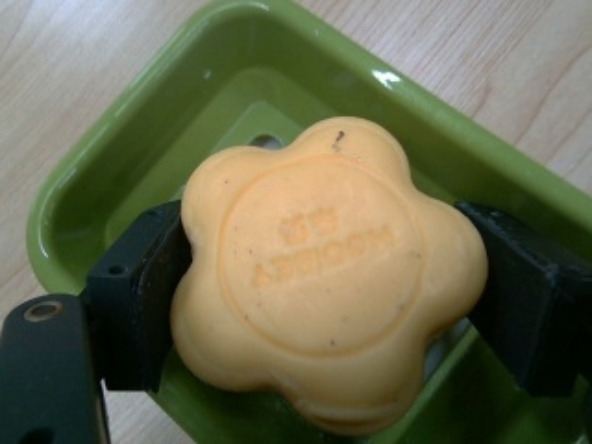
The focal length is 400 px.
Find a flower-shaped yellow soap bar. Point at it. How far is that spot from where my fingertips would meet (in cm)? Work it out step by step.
Where the fingertips would meet: at (315, 245), depth ≈ 11.2 cm
Flower-shaped yellow soap bar: at (337, 272), depth ≈ 5.7 cm
Ahead = object depth − fingertip depth = 5.7 − 11.2 = -5.5 cm
Right of the fingertips ≈ -0.2 cm
Down from the fingertips ≈ 0.1 cm
Distance = √(ahead² + right² + down²) = √((-5.5)² + (-0.2)² + 0.1²) = 5.5 cm
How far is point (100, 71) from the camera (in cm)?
13.9
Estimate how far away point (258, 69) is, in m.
0.101
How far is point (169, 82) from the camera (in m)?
0.087
